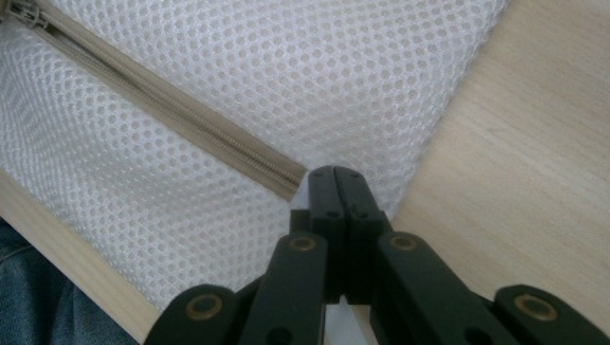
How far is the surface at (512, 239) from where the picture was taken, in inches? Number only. 4.1
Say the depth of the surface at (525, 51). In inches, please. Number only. 4.1
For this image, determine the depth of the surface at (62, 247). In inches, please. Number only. 5.2
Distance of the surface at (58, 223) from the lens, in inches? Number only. 5.2
